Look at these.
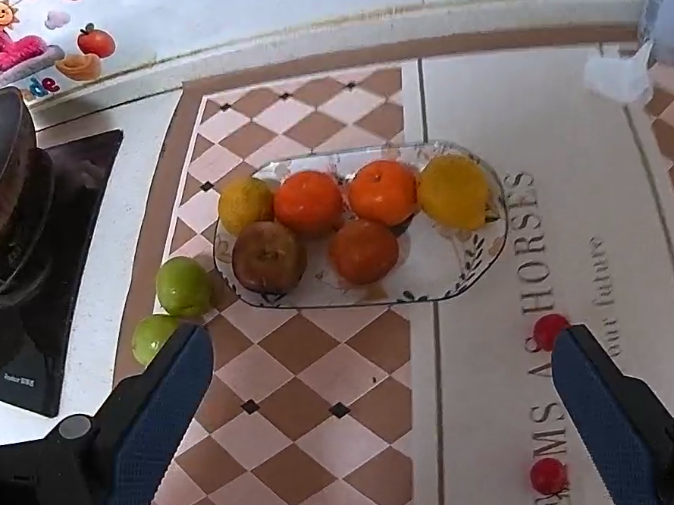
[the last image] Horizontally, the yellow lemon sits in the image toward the right.
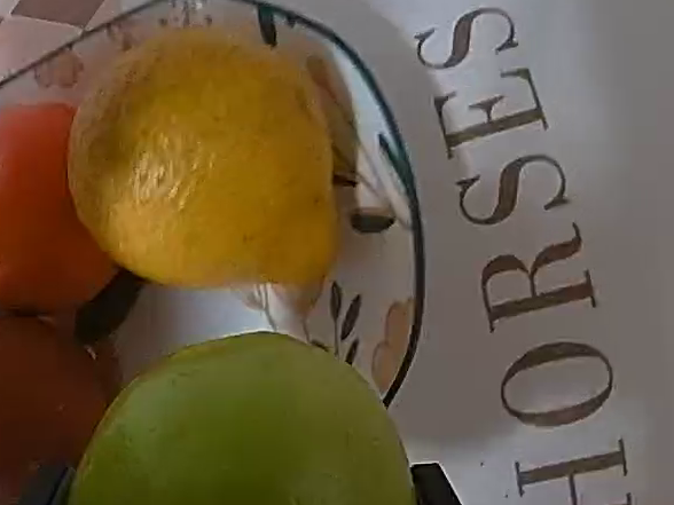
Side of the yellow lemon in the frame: left.
